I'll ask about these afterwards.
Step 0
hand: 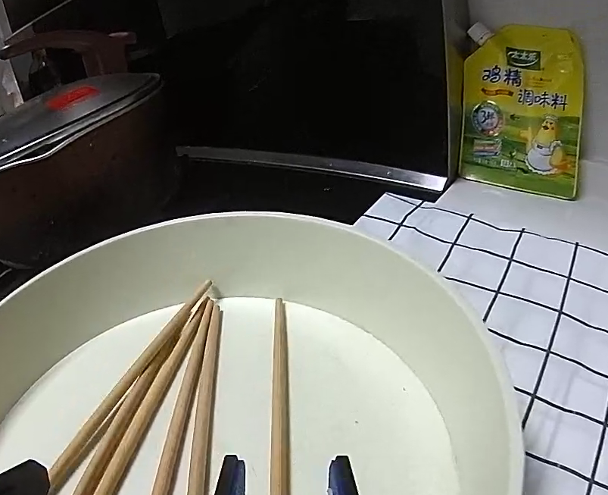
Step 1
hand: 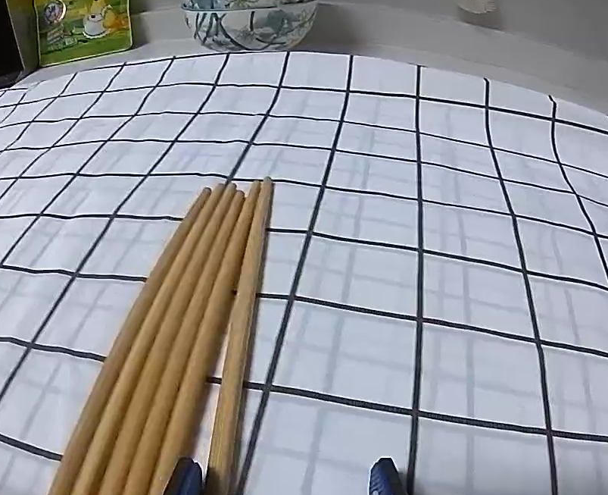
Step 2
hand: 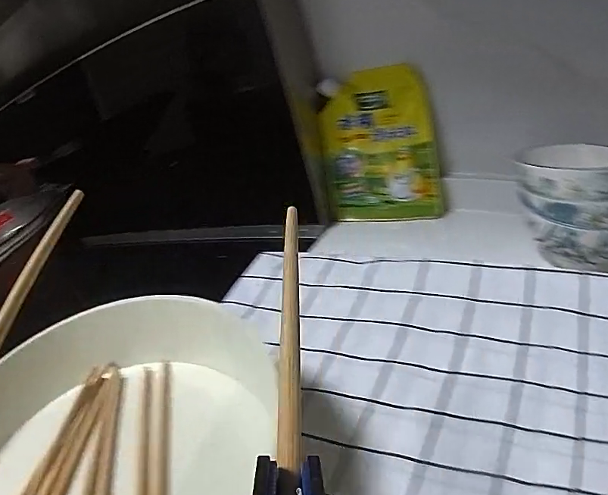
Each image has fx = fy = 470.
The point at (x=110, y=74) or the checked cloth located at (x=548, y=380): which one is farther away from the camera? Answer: the point at (x=110, y=74)
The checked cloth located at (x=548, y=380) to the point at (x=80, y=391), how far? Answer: 34.4 cm
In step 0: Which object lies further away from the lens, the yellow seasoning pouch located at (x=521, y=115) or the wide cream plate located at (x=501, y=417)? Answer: the yellow seasoning pouch
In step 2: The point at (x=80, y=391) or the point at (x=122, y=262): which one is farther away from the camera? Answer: the point at (x=122, y=262)
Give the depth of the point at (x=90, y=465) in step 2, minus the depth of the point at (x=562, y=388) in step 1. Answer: 12.2 cm
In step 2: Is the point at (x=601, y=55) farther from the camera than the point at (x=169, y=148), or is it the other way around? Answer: the point at (x=169, y=148)
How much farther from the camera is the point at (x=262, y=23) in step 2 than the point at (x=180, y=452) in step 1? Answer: 31.4 cm
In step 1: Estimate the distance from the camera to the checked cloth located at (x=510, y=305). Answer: 16.9 cm
